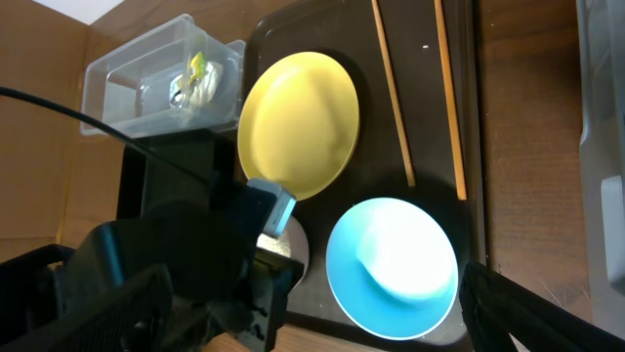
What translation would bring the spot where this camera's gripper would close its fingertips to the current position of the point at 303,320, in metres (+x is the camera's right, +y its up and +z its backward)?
(-0.007, -0.136, -0.276)

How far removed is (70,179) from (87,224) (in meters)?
0.177

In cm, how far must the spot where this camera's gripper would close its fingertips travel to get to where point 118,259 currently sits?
9.5

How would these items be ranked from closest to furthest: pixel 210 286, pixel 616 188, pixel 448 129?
pixel 210 286, pixel 616 188, pixel 448 129

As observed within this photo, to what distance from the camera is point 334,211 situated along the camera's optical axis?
363 millimetres

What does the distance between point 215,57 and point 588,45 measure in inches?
15.84

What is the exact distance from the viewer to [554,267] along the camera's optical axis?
0.807 ft

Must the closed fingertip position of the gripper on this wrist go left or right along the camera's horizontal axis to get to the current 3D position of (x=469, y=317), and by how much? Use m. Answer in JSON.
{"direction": "right", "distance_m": 0.046}

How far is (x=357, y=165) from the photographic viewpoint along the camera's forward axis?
0.351 metres

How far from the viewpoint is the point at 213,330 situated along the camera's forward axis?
0.234 meters

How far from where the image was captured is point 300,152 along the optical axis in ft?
1.302

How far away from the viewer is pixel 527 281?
0.836 ft

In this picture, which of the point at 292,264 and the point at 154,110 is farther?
the point at 154,110

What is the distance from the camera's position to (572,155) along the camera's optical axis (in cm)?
24.7

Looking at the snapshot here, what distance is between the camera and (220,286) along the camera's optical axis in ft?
0.538

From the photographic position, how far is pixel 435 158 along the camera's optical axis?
303mm

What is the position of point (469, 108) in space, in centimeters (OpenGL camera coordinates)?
(14.7, 6.1, -29.0)

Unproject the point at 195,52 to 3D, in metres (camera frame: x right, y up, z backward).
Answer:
(-0.146, 0.157, -0.405)

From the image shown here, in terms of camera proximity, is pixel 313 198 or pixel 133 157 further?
pixel 133 157

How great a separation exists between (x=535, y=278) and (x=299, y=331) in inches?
9.82

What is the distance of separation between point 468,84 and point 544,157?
3.55 inches

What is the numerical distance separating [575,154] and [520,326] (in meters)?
0.246

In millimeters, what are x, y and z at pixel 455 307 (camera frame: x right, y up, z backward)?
(130, -118, -279)

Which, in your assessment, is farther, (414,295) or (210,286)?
(414,295)

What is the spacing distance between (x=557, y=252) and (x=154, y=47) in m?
0.562

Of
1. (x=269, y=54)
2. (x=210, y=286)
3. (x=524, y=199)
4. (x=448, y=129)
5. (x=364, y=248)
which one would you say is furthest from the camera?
(x=269, y=54)

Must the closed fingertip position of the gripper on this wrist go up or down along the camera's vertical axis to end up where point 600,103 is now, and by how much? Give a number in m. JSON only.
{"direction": "up", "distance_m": 0.084}
